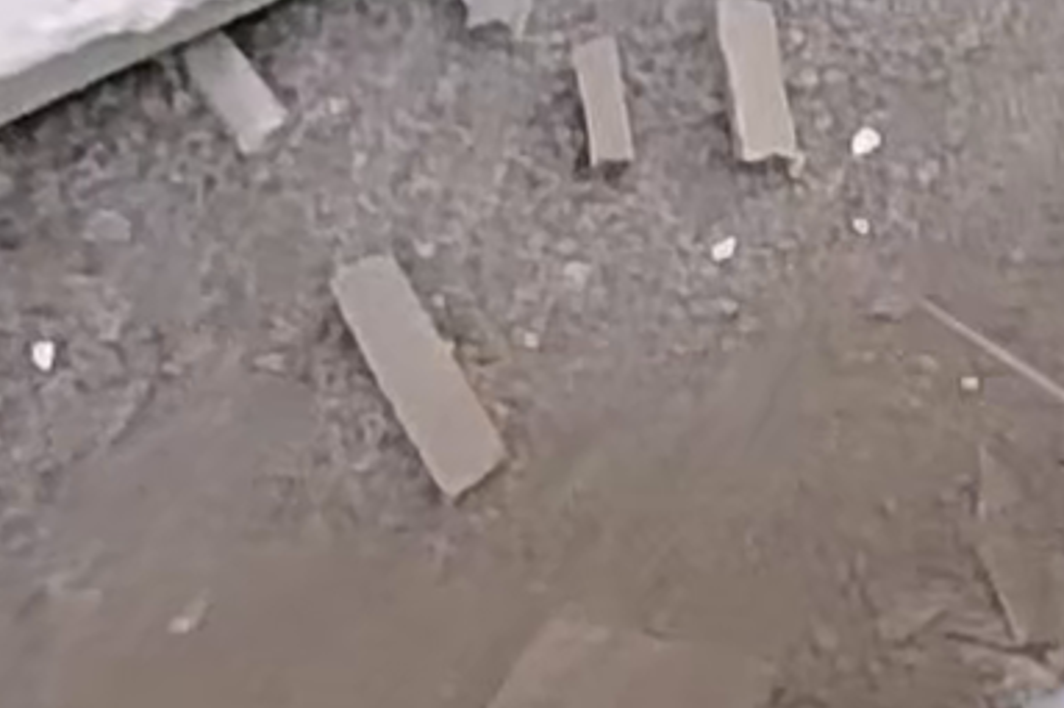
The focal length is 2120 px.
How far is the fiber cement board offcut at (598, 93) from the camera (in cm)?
91.3
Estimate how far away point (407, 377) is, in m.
0.837
